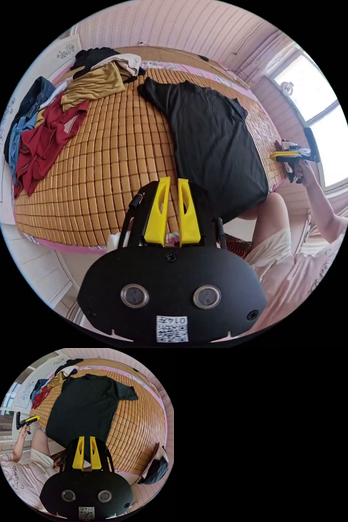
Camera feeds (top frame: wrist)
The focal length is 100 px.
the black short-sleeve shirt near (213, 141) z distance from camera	35.1 centimetres.
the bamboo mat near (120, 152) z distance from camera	25.2 centimetres.
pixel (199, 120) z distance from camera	35.8 centimetres.
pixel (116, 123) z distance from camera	26.7 centimetres.
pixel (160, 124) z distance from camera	30.7 centimetres.
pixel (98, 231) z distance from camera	19.5 centimetres.
